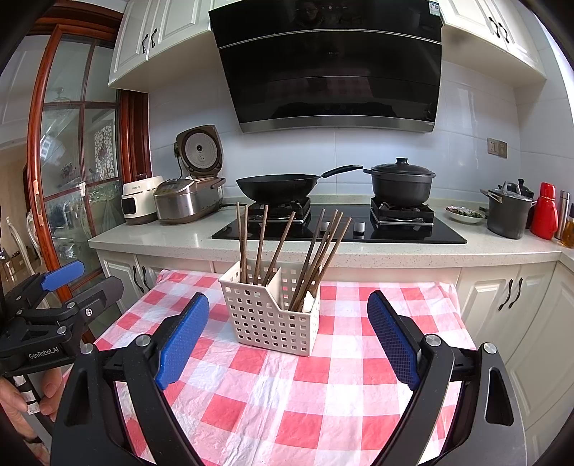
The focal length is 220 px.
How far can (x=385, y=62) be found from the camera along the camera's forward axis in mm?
590

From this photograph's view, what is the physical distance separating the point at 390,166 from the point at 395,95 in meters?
0.350

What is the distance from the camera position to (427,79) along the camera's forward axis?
23.17 inches

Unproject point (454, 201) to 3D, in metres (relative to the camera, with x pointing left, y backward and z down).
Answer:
(-0.864, -0.904, -0.183)

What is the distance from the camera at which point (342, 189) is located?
104.8 cm

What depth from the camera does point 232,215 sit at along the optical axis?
934mm

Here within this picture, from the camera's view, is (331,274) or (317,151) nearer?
(331,274)

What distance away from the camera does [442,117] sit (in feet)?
2.597

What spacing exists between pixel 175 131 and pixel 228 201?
22.65 inches

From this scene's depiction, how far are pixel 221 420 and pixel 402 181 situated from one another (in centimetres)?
74.6

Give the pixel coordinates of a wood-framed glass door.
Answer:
(71,161)

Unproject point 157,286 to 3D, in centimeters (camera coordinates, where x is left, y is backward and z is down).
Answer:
(39.3, -57.0, 14.9)

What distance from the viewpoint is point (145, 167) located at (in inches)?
46.11

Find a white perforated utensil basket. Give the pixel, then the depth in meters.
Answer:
(273,315), 0.323 meters

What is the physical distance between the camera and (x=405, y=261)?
0.489 meters

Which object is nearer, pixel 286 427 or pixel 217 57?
pixel 286 427

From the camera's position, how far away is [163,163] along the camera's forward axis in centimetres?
119.9

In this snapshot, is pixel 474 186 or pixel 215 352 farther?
pixel 474 186

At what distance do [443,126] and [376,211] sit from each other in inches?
26.65

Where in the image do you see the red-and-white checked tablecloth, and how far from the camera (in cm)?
(308, 394), 27.1 cm
